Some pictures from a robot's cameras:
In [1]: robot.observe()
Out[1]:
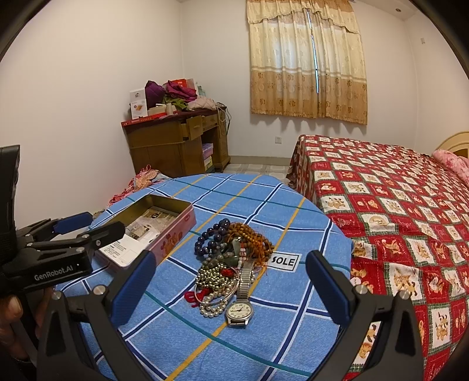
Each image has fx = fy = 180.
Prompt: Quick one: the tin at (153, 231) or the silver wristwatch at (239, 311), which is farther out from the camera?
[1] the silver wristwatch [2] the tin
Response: 2

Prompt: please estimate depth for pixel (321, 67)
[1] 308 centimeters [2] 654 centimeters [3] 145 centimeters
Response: 3

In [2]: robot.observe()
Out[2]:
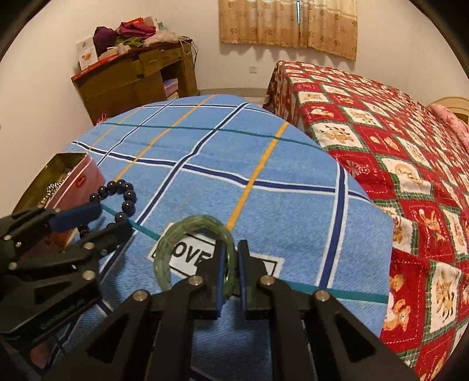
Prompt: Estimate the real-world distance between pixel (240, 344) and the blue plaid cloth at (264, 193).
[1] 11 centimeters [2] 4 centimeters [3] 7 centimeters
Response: 1

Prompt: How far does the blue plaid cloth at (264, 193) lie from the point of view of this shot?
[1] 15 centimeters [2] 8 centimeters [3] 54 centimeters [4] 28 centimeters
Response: 1

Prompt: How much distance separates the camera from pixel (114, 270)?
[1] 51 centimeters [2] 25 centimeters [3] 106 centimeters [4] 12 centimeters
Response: 4

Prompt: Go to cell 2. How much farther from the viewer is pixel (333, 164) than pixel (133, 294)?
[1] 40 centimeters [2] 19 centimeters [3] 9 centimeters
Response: 3

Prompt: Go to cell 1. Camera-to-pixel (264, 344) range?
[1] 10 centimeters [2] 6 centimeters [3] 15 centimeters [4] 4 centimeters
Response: 3

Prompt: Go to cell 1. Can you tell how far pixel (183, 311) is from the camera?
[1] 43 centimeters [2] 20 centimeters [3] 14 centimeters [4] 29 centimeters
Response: 2

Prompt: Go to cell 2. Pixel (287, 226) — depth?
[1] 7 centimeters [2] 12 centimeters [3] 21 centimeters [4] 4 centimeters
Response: 2

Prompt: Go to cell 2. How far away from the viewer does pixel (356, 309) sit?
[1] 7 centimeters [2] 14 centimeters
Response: 1

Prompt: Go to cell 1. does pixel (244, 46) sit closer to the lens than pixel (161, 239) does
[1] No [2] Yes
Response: 1

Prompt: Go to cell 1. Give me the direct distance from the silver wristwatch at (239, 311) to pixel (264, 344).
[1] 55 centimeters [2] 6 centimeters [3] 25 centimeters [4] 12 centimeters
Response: 2

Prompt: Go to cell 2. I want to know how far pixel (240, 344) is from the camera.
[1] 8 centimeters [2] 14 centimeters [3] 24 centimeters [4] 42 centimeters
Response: 1

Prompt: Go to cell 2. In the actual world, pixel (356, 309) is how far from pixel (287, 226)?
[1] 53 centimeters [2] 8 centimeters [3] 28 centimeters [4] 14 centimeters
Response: 2

